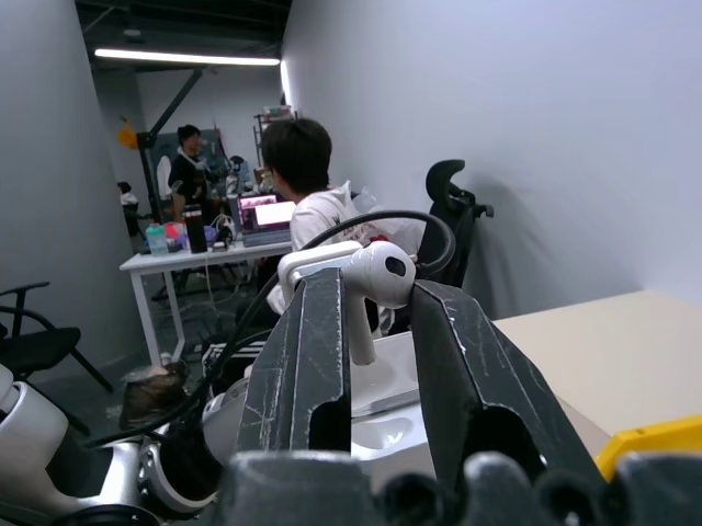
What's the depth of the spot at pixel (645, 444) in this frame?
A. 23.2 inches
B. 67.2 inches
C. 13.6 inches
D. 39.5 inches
C.
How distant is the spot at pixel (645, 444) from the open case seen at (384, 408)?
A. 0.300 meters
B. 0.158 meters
A.
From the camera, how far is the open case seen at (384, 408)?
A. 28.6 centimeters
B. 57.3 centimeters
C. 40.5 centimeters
B.
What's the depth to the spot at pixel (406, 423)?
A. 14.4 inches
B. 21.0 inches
B.
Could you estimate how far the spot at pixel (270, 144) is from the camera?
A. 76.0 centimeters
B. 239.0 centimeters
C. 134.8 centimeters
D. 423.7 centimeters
C.
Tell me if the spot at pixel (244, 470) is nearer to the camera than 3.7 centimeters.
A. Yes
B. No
B.
